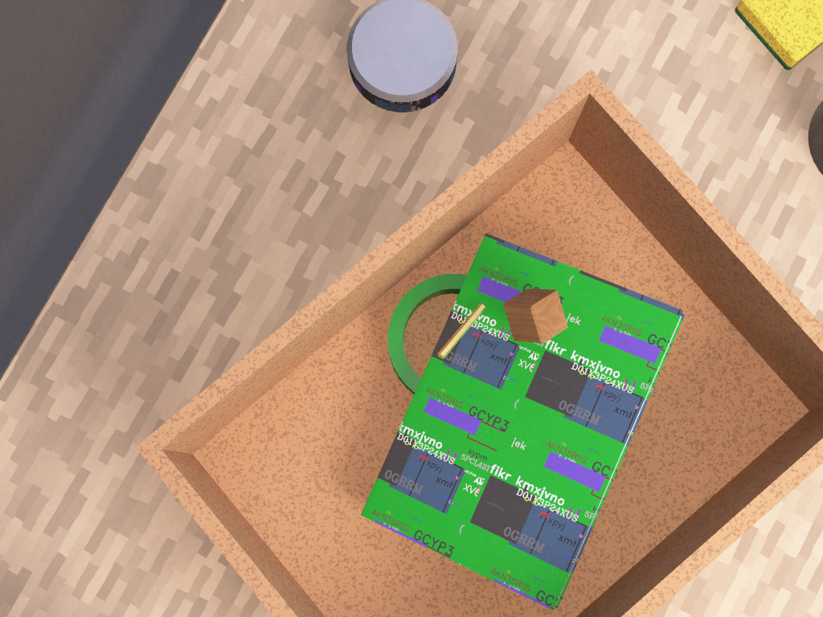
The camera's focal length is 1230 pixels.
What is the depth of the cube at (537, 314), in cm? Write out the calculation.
Real span ≈ 3.7 cm
Opposite edges: (509, 323), (562, 308)
Span in the image = √((562 - 509)² + (323 - 308)²) = 55 px
Distance = focal length · real span / span in the image = 1230 · 3.7 / 55 = 82.7 cm
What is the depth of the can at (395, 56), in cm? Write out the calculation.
Real span ≈ 8.3 cm
Opposite edges: (347, 56), (456, 56)
Span in the image = 456 - 347 = 109 px
Distance = focal length · real span / span in the image = 1230 · 8.3 / 109 = 93.7 cm
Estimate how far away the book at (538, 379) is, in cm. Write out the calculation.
Real span ≈ 22.2 cm
Opposite edges: (458, 563), (586, 273)
Span in the image = √((586 - 458)² + (563 - 273)²) = 317 px
Distance = focal length · real span / span in the image = 1230 · 22.2 / 317 = 86.1 cm
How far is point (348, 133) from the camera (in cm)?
96.6
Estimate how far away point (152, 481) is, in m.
0.927
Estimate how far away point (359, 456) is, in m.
0.926
